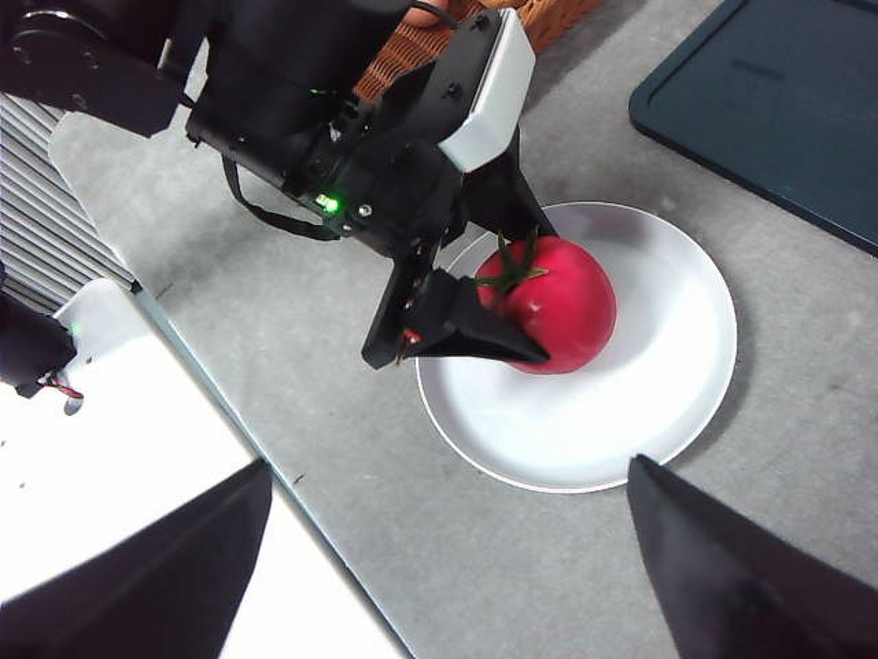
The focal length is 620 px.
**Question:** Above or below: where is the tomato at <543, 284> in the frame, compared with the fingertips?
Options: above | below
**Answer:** above

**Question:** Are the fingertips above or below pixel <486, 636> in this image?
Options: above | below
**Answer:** above

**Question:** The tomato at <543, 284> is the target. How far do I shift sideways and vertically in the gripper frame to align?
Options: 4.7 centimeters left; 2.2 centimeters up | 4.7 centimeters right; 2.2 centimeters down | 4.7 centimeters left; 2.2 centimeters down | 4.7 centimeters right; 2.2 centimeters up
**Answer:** 4.7 centimeters right; 2.2 centimeters down

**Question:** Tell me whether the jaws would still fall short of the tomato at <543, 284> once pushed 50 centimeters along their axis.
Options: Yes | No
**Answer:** No

